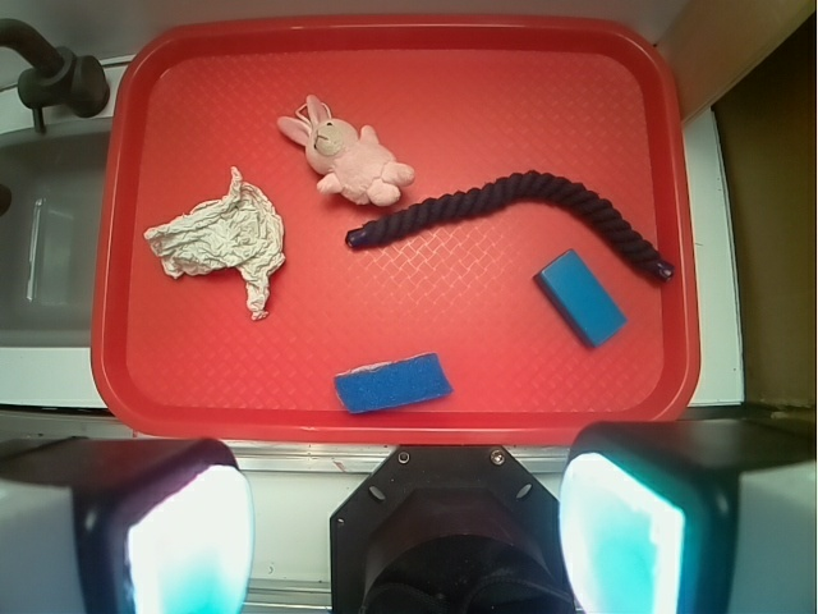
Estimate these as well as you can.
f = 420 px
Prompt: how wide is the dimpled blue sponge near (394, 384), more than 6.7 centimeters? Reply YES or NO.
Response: NO

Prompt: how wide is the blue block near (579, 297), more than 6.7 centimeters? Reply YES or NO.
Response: NO

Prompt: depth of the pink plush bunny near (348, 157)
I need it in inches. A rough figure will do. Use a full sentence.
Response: The z-distance from the camera to the pink plush bunny near (348, 157) is 12 inches.

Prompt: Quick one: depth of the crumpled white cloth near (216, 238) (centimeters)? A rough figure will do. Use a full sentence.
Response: Measured from the camera, the crumpled white cloth near (216, 238) is 32 centimeters away.

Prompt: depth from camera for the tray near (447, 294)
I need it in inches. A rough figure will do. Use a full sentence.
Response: Seen from the camera, the tray near (447, 294) lies at a depth of 13 inches.

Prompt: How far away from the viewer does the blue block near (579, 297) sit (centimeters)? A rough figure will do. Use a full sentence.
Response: In camera coordinates, the blue block near (579, 297) has a depth of 31 centimeters.

